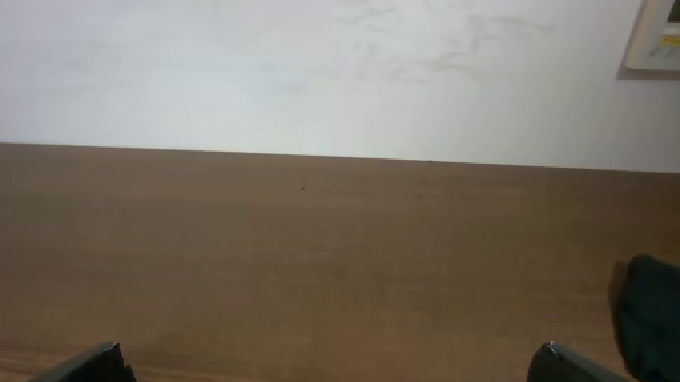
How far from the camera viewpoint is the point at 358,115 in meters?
0.600

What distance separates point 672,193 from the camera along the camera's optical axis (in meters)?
0.568

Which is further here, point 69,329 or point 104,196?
point 104,196

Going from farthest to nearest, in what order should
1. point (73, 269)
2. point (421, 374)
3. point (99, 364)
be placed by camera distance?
point (73, 269) > point (421, 374) > point (99, 364)

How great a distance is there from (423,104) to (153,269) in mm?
397

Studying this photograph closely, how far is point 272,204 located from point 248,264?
0.115m

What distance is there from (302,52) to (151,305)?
14.40 inches

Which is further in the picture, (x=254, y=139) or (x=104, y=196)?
(x=254, y=139)

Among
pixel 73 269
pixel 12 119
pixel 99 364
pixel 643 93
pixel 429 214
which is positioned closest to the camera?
pixel 99 364

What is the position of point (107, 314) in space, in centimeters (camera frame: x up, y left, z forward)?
(-9.9, 18.6, 33.3)

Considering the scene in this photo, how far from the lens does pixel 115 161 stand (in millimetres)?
586

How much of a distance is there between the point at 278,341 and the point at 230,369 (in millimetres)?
41

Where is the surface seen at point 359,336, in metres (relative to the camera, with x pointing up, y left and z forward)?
(-0.110, -0.015, 0.325)

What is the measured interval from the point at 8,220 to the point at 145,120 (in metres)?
0.225

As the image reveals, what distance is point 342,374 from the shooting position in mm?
293

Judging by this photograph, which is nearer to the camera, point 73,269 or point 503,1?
point 73,269

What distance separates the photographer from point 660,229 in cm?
48.4

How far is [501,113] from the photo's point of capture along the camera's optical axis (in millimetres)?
594

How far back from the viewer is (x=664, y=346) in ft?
1.046

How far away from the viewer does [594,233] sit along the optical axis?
0.470m

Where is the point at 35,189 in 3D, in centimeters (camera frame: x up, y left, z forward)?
(0.2, 36.9, 50.8)

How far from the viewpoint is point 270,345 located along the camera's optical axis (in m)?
0.313

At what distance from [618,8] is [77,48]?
68.3 cm
